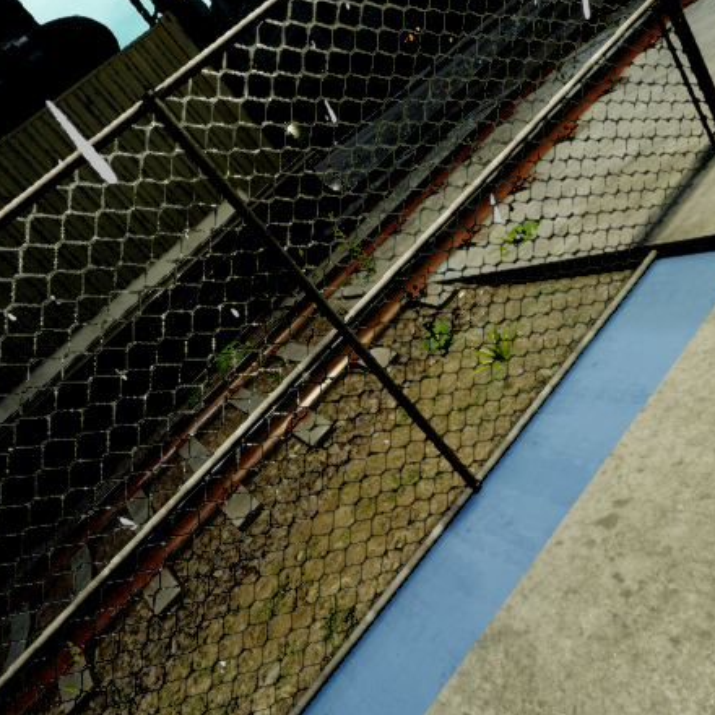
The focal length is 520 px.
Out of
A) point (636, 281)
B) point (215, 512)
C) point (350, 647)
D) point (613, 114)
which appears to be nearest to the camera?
point (350, 647)

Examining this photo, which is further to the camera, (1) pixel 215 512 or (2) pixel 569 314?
(1) pixel 215 512

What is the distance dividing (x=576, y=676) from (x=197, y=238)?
7.40m

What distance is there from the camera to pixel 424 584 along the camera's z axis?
7.32 feet

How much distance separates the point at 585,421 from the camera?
7.85 ft

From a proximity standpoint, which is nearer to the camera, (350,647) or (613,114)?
(350,647)

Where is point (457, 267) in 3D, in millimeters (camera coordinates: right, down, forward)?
(831, -756, 4544)

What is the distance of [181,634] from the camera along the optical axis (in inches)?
124

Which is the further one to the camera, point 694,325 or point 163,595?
point 163,595

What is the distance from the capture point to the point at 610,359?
2.61m

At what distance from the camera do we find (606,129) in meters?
4.76

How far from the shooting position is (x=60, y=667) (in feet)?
10.9

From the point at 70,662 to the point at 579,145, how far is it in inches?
227

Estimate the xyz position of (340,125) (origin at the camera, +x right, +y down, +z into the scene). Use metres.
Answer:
(-1.66, -19.88, 45.87)

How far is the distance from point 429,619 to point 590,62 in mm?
2674

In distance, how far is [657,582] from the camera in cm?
167

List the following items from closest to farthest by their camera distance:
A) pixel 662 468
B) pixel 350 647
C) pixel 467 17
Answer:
pixel 662 468
pixel 350 647
pixel 467 17

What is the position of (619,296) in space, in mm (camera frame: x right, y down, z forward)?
(1355, -309, 2845)

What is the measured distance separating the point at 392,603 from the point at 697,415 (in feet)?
4.70

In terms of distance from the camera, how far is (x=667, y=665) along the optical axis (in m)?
1.48

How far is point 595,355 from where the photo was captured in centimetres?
270

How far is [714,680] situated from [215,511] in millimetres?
3369

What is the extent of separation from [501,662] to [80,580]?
435 centimetres
